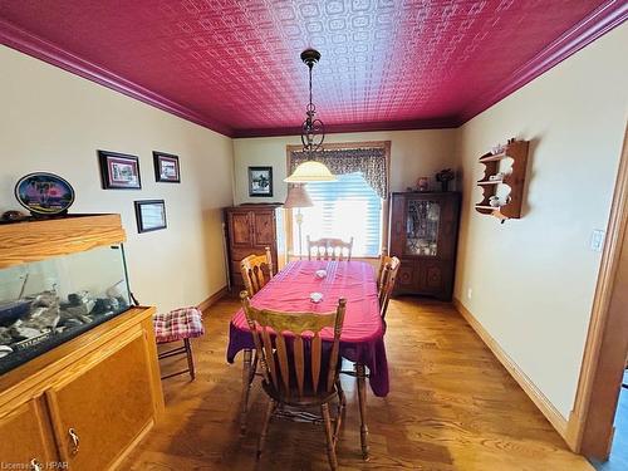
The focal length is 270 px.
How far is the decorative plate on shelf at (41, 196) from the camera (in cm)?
152.7
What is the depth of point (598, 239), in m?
1.437
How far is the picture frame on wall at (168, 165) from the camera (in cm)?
277.9
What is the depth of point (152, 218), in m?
2.564
